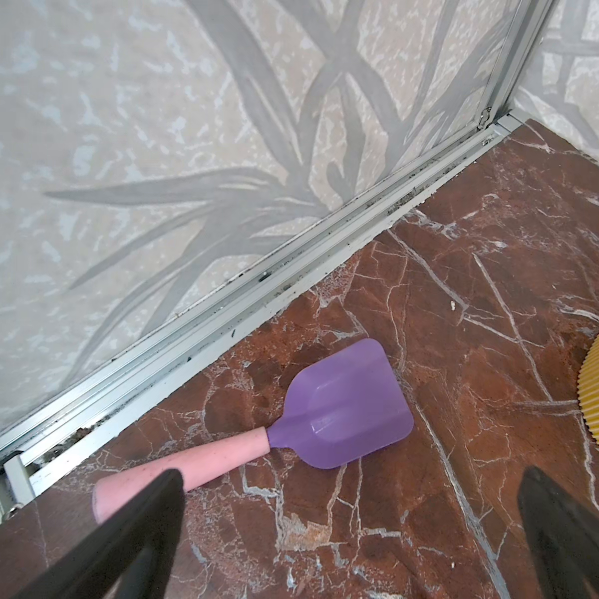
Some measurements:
[request] What is the depth gap between the gripper fingertips and the purple spatula, along the approach direction only in inches? No need to be exact. Answer in JSON.
[reply] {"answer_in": 5}
